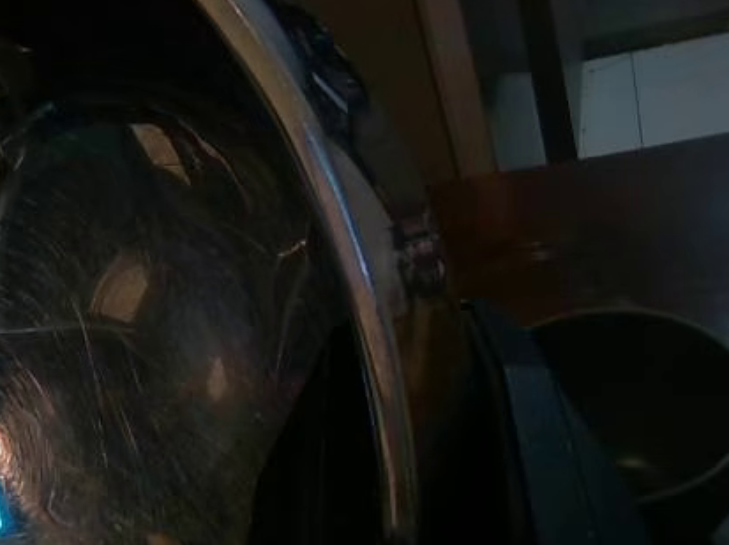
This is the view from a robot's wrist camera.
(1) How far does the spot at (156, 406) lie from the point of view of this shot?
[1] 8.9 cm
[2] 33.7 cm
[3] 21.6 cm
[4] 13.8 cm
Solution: 4
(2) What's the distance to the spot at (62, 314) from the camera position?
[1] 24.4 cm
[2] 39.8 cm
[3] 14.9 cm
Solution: 3
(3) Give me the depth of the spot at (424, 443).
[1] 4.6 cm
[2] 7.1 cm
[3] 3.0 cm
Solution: 2
